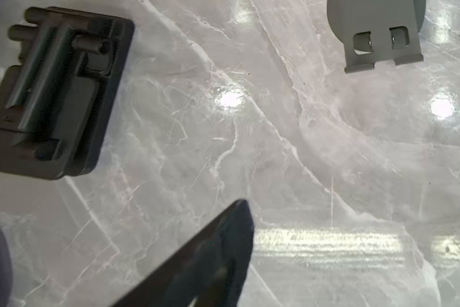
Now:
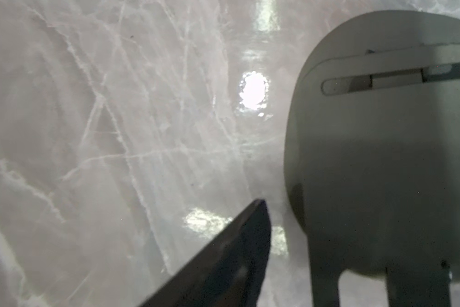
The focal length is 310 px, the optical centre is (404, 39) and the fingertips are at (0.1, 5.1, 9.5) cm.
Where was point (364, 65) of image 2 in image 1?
out of view
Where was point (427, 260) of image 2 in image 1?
[384, 27]
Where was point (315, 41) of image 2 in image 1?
out of view
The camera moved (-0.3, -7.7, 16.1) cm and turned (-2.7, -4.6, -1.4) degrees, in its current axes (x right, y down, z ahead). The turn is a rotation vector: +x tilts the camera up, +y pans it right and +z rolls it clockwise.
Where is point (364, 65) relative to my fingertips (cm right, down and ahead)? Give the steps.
In image 1: out of view, so can't triangulate
Depth ≈ 9.2 cm
Right of the camera = (x - centre x) * depth / focal length = (364 - 404) * 9.2 / 310 = -1.2 cm
Down from the camera = (y - centre y) * depth / focal length = (65 - 39) * 9.2 / 310 = 0.8 cm
Offset = (right, down, depth) - fingertips = (-1.2, 0.8, 9.2) - (0.1, 5.1, 9.5) = (-1.3, -4.3, -0.3) cm
Between the fingers? no
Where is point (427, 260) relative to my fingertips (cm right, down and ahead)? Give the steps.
In image 1: (384, 27)
Lens distortion: small
Without the rotation = (384, 27) rotated by (2.7, 4.6, 1.4) degrees = (409, 12)
Parallax in y = 12 - 260 = -248 px
Pixels from centre = 12 - 39 = -27 px
Depth = (focal length * move down - pixels from centre * move ahead) / parallax = (310 * (-7.7) - (-27) * 16.1) / (-248) = (-2387 - (-434.7)) / (-248) = -1952.3 / (-248) = 7.9 cm
Right of the camera ≈ 0.6 cm
Down from the camera ≈ 5.3 cm
Offset = (right, down, depth) - fingertips = (0.6, 5.3, 7.9) - (0.1, 5.1, 9.5) = (0.5, 0.2, -1.6) cm
Between the fingers? yes
